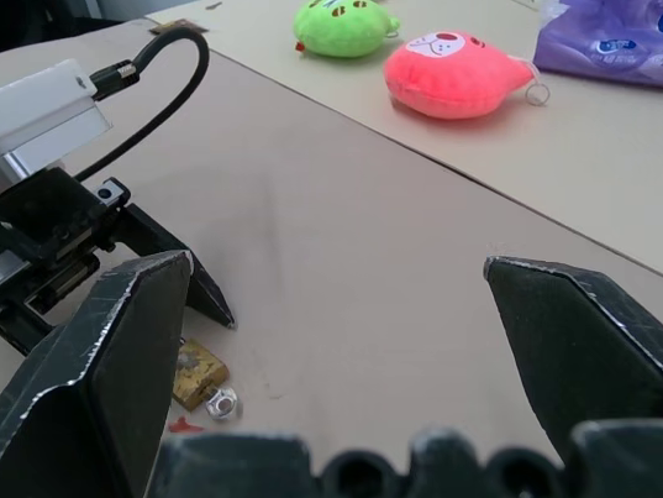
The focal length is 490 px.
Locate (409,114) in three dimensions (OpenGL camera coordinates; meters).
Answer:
(0.060, 0.105, -0.383)

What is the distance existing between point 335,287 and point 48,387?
203 mm

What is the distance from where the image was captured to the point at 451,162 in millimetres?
337

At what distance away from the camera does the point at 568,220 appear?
294mm

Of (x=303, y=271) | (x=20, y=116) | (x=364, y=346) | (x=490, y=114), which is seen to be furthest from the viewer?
(x=490, y=114)

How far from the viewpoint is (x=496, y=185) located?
0.321 metres

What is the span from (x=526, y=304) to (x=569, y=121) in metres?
0.345

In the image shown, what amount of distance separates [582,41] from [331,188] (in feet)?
0.853

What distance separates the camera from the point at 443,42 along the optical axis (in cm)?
34.9

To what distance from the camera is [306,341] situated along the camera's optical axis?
0.230 m

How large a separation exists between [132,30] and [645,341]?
643 mm

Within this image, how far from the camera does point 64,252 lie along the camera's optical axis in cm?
19.6

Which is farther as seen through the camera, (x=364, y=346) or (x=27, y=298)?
(x=364, y=346)

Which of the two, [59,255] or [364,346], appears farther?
[364,346]

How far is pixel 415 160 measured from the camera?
1.132 ft

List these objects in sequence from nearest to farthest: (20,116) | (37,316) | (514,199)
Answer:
(20,116) → (37,316) → (514,199)

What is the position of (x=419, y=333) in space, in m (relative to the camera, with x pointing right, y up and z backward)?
(0.041, -0.039, -0.232)

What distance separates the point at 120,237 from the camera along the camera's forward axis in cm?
23.8

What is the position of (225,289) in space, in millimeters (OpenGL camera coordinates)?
(-56, -21, -254)

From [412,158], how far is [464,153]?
0.118ft

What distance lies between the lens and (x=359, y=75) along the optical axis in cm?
43.5

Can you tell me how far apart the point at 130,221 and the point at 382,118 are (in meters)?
0.221

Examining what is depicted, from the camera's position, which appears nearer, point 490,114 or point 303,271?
point 303,271
